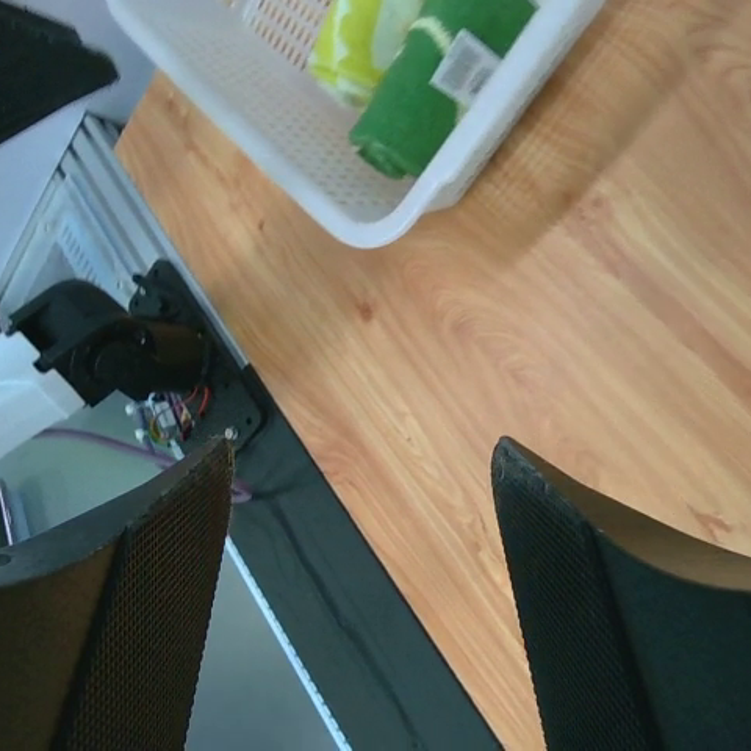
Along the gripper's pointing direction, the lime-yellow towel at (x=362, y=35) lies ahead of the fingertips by 322 millimeters.
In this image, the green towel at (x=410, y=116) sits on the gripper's right.
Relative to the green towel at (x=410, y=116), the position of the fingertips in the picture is lower.
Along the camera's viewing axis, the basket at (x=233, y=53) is 479 millimeters out.
